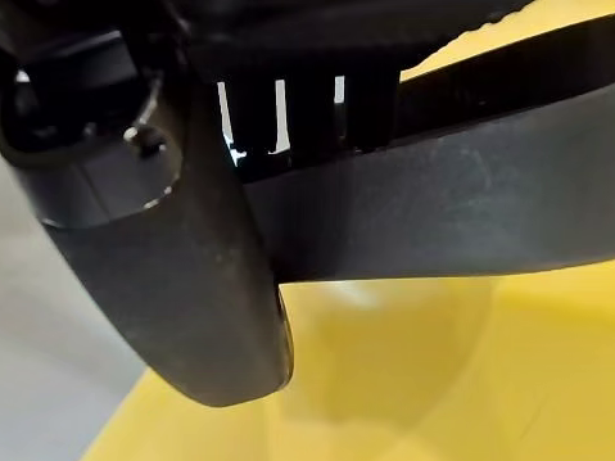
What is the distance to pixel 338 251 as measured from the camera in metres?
0.09

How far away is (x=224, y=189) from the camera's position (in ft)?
0.20

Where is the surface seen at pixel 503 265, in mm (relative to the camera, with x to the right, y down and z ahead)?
(37, 6, 77)

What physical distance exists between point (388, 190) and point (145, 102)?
0.05 m

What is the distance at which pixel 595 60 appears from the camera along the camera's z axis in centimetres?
11.1

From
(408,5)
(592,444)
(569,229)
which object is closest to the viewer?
(408,5)

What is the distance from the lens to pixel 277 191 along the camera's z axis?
8.6 centimetres

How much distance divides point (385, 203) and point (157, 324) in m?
0.05

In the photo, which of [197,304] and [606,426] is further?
[606,426]

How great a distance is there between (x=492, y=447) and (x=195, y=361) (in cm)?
12.6

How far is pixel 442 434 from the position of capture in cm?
16.1

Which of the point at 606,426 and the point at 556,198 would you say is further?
the point at 606,426

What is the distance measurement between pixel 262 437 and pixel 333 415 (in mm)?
45

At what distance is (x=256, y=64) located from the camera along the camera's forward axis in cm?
6.0

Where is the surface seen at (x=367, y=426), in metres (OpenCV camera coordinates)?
(0.027, 0.088, 0.180)

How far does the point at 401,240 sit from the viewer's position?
8.1 cm

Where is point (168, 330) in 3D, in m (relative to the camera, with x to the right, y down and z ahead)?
(-0.026, 0.019, 0.070)

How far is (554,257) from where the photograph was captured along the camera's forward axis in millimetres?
75

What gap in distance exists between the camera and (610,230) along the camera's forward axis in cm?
7.2

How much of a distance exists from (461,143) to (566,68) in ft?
0.24

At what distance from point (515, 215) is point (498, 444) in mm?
115

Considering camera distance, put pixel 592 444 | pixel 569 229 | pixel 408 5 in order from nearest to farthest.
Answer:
pixel 408 5 < pixel 569 229 < pixel 592 444

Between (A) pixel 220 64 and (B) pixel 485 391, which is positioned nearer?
(A) pixel 220 64
